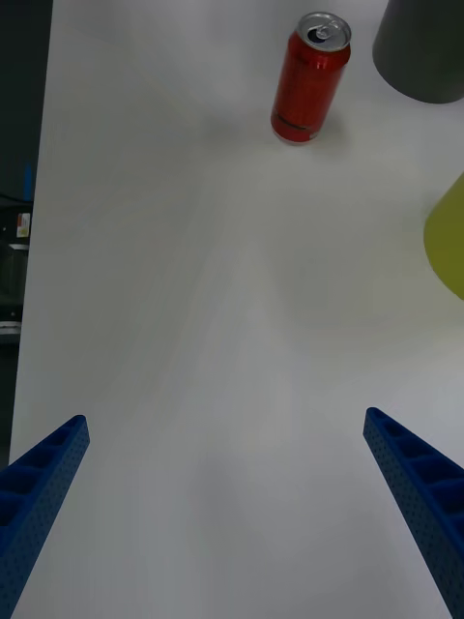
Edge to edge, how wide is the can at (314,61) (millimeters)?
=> roughly 62 millimeters
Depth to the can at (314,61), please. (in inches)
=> roughly 14.9 inches
